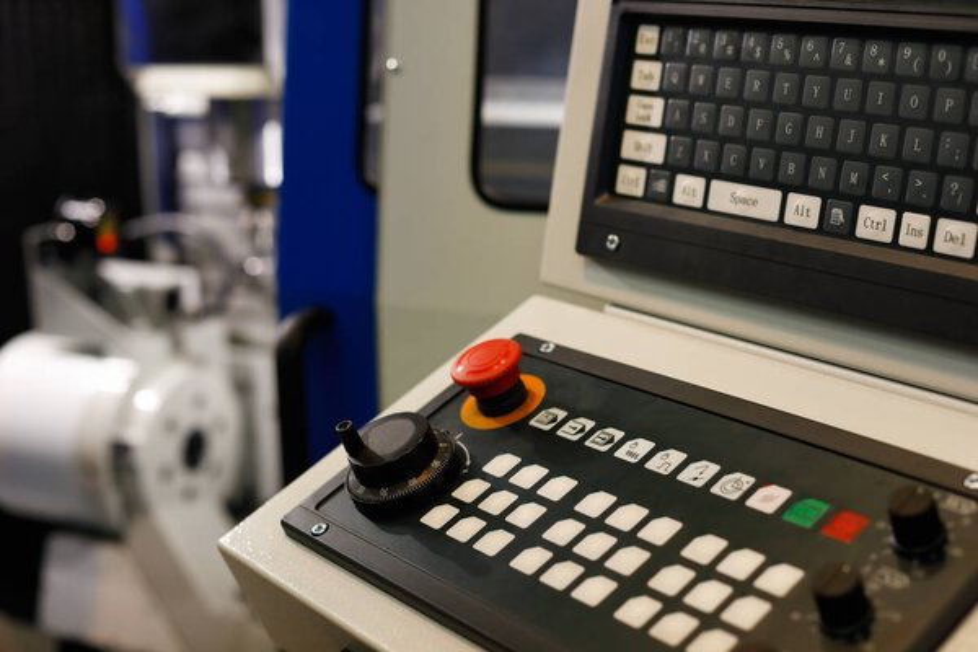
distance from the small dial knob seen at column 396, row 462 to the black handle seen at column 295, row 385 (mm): 424
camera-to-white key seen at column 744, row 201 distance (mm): 851
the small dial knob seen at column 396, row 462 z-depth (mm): 800
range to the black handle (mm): 1210
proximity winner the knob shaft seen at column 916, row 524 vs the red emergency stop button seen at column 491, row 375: knob shaft
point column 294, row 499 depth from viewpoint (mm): 848
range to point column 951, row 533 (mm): 707
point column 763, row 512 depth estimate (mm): 742
